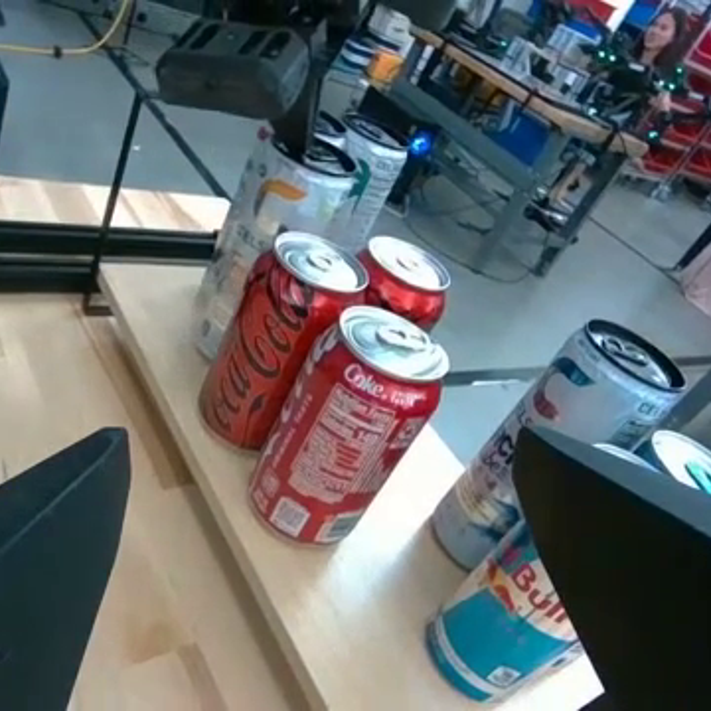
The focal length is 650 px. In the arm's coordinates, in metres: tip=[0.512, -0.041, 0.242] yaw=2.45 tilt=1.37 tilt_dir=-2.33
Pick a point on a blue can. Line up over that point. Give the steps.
Blue can: at (502, 638)
Going straight down, the gripper lands: below the image
Error right in the image ~ 0.151 m
Error up in the image ~ 0.091 m
Image right, in the arm's axes = (cos(yaw), sin(yaw)) = (cos(2.45), sin(2.45)) = (-0.770, 0.638)
Image up, in the arm's axes = (-sin(yaw), cos(yaw)) = (-0.638, -0.770)
Move = error right * image right + error up * image up = 0.151 * (-0.770, 0.638) + 0.091 * (-0.638, -0.770) = (-0.174, 0.026) m
Target = tip + move = (0.512, -0.041) + (-0.174, 0.026) = (0.338, -0.015) m
Length of the move = sqrt((-0.174)**2 + 0.026**2) = 0.176 m
Already lined up (within 0.02 m)? 0.176 >= 0.02, so no
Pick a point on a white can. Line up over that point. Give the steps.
White can: at (291, 194)
Going straight down, the gripper lands: below the image
Error right in the image ~ 0.015 m
Error up in the image ~ 0.281 m
Image right, in the arm's axes = (cos(yaw), sin(yaw)) = (cos(2.45), sin(2.45)) = (-0.770, 0.638)
Image up, in the arm's axes = (-sin(yaw), cos(yaw)) = (-0.638, -0.770)
Move = error right * image right + error up * image up = 0.015 * (-0.770, 0.638) + 0.281 * (-0.638, -0.770) = (-0.191, -0.207) m
Target = tip + move = (0.512, -0.041) + (-0.191, -0.207) = (0.321, -0.248) m
Length of the move = sqrt((-0.191)**2 + (-0.207)**2) = 0.282 m
Already lined up (within 0.02 m)? 0.282 >= 0.02, so no
